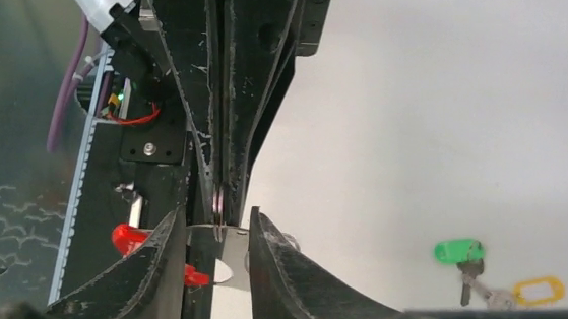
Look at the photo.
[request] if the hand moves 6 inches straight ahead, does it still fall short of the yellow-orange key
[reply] No.
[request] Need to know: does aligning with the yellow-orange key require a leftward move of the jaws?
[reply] No.
